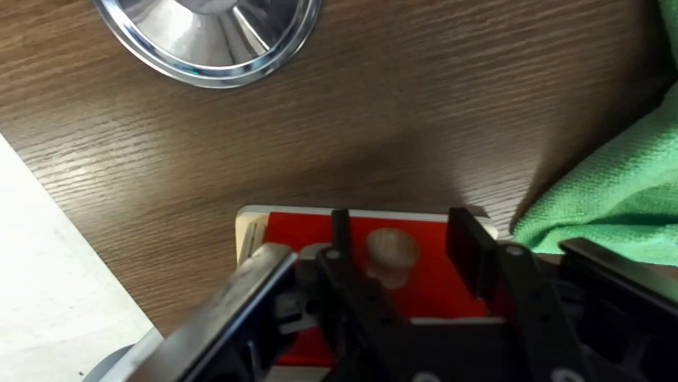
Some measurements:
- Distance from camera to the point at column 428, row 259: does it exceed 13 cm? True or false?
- True.
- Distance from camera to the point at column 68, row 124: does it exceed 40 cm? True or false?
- False.
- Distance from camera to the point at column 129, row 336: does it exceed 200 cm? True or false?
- False.
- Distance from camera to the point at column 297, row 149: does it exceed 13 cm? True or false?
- True.
